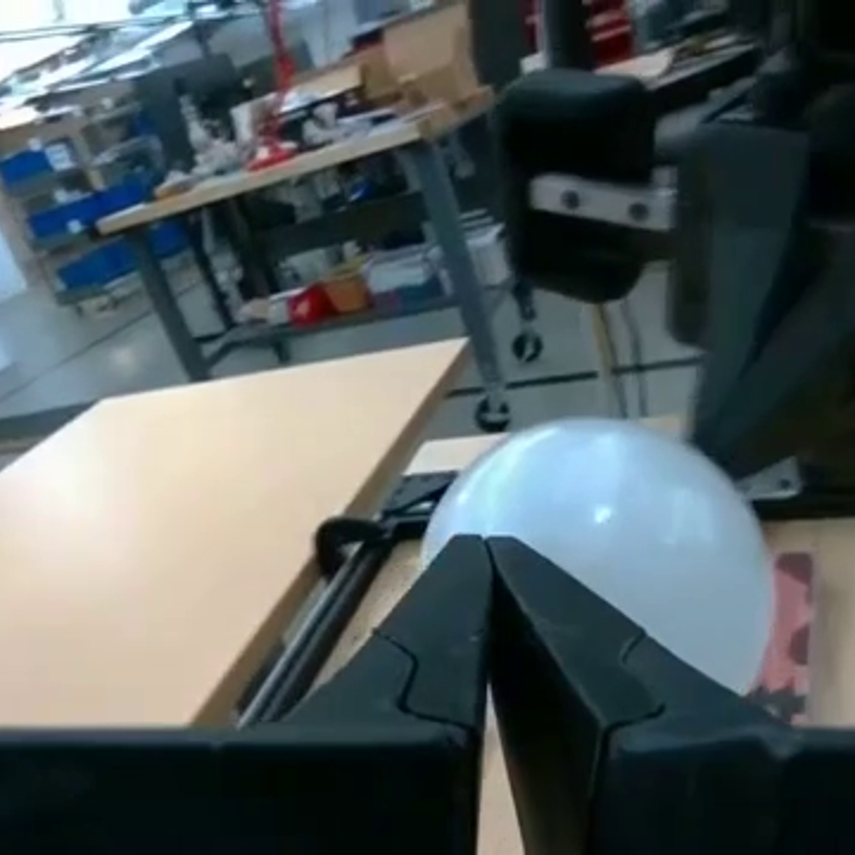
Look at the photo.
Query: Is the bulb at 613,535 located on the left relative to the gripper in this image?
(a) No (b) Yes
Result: (a) No
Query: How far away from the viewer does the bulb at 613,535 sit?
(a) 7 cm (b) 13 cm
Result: (b) 13 cm
